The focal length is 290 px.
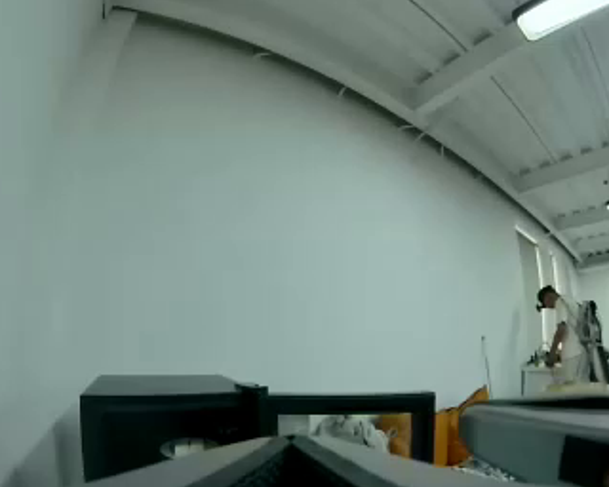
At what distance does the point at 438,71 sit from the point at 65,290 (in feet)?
7.260

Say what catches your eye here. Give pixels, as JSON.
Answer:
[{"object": "fridge", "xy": [160, 409]}, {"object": "person", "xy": [564, 333]}]

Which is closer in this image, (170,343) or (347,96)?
(170,343)

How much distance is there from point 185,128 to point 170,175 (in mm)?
238

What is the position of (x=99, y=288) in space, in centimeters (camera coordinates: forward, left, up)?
(82.5, 68.3, -12.7)

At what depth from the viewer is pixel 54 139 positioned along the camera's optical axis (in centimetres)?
85.4

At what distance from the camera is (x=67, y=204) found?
2.743 ft

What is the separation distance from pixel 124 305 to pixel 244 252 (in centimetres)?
48.9

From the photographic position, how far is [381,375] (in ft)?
4.326

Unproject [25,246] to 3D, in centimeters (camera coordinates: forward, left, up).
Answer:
(72.5, 91.4, 3.3)

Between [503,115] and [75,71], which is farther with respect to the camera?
[503,115]

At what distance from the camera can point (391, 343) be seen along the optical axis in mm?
1404

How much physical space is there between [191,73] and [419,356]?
1.878 metres

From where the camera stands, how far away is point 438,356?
5.196ft

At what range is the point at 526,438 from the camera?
86mm

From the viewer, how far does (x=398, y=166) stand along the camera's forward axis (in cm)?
180.7

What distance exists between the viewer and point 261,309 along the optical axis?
3.609 ft

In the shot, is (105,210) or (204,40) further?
(204,40)
